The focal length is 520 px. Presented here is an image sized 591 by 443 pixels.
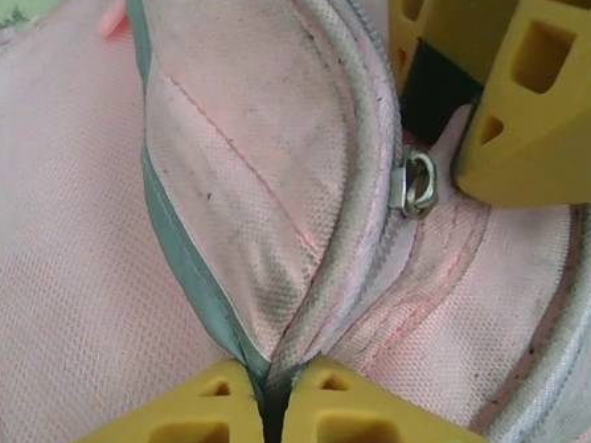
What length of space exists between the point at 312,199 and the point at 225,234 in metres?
0.018

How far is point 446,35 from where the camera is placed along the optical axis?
0.114 meters

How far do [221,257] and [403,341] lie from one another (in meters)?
0.038

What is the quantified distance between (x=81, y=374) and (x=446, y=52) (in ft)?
0.376

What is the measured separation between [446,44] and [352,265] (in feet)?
0.200

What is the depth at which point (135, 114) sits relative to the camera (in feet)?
0.535

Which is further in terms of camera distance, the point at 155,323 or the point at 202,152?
the point at 155,323

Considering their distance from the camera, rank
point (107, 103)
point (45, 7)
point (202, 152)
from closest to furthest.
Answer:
point (202, 152) < point (107, 103) < point (45, 7)

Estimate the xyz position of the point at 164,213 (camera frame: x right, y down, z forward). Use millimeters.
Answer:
(-28, -2, 109)

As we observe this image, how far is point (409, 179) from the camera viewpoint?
9.5 cm

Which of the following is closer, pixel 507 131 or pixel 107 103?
pixel 507 131

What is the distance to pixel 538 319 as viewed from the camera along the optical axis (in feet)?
0.357

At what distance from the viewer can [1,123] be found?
18.5 cm

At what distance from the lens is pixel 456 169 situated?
10.3 centimetres

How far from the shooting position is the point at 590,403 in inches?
4.67

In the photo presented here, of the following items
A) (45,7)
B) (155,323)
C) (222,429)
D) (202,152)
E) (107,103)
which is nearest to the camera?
(222,429)

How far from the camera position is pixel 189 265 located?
0.102 meters

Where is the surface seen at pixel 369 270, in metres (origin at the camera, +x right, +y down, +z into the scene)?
(0.012, 0.008, 0.088)

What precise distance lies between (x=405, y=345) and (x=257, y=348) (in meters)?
0.031

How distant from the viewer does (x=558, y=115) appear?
0.077 meters

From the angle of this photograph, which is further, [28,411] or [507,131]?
[28,411]

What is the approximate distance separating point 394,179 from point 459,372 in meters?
0.041

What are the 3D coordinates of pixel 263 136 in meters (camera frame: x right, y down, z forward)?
(-0.006, -0.016, 0.097)
